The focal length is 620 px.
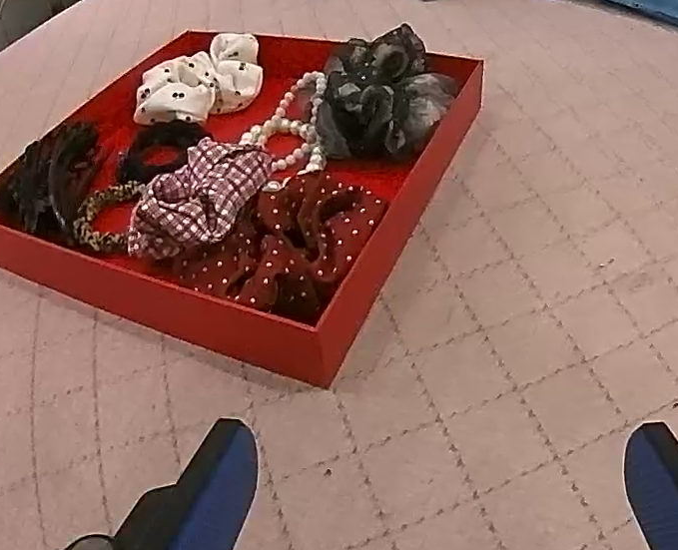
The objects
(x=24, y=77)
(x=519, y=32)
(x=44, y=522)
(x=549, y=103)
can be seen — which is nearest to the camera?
(x=44, y=522)

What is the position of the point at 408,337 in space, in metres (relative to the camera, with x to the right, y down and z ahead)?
(0.030, 0.027, 0.260)

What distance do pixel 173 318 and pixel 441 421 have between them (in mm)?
120

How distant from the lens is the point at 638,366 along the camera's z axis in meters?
0.233

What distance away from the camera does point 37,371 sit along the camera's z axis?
0.265 meters

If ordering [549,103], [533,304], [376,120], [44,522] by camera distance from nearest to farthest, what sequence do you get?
[44,522] < [533,304] < [376,120] < [549,103]

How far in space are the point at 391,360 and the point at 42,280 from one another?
189mm

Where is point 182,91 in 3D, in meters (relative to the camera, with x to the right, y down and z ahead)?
(-0.104, -0.116, 0.375)

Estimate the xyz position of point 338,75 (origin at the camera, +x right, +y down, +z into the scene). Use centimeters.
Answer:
(-0.3, -11.2, 33.3)

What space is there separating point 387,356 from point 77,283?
0.505 ft

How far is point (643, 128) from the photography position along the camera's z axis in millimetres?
357

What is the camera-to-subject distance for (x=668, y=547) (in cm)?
8.2

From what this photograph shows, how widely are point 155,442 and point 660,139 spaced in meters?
0.338

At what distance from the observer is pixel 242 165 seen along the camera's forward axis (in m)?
0.272

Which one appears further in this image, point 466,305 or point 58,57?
point 58,57

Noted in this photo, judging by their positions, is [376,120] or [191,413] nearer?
[191,413]

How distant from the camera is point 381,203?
10.24 inches

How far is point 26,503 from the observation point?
0.724 feet

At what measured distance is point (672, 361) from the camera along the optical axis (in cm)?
23.3

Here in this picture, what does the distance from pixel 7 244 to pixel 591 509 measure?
300 mm

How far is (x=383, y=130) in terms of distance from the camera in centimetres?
32.2

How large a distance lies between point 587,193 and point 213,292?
0.206 meters

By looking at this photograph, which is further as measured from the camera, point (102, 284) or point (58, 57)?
point (58, 57)
